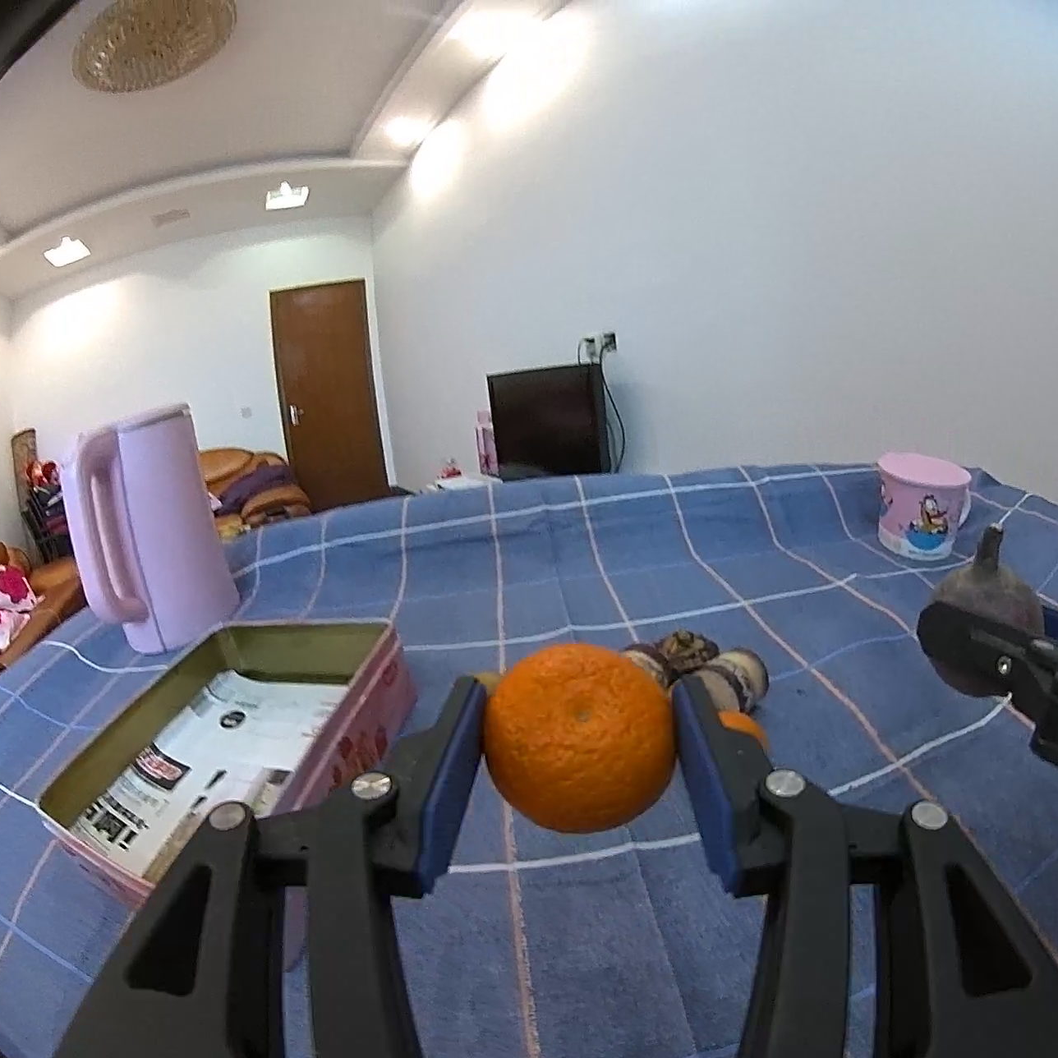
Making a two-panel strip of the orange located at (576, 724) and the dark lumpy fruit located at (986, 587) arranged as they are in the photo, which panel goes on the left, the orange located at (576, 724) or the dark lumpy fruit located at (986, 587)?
The orange
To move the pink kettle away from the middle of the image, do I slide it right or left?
Left
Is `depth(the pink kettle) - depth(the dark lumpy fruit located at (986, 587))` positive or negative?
Positive
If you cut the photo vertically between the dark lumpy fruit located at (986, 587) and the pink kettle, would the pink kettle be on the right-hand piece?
No
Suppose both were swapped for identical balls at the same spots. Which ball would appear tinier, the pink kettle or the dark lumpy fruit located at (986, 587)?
The pink kettle
